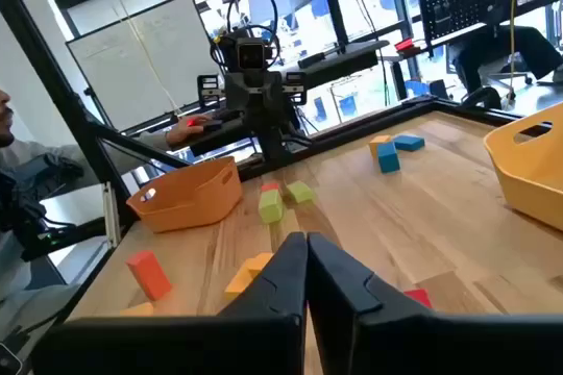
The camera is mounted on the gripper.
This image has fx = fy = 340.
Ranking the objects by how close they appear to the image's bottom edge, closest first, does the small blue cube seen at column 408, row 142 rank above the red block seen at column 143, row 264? no
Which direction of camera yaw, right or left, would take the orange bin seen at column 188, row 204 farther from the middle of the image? right
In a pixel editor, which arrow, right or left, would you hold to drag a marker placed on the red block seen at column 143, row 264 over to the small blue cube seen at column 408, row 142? right
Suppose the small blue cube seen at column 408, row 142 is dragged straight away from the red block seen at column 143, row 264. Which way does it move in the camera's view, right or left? right
